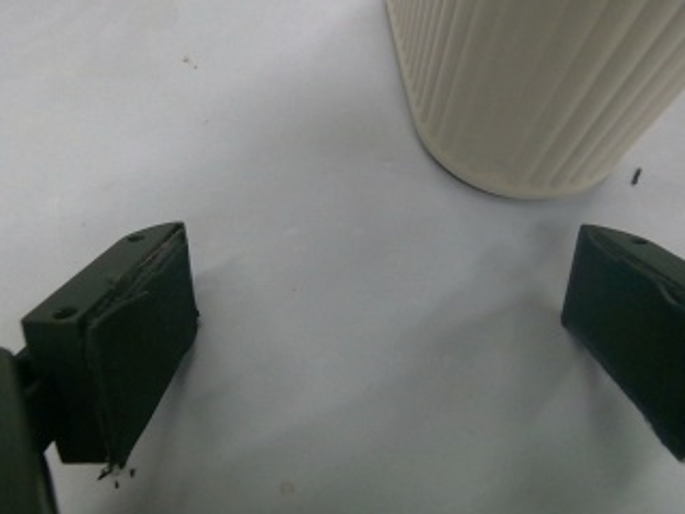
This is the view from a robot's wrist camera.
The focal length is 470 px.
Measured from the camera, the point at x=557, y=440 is 93 mm away.
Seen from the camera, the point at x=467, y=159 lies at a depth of 109 mm.
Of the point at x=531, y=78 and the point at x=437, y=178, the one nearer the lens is the point at x=531, y=78.
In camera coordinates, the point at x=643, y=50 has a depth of 74 mm.
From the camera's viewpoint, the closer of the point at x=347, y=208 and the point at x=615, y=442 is the point at x=615, y=442.
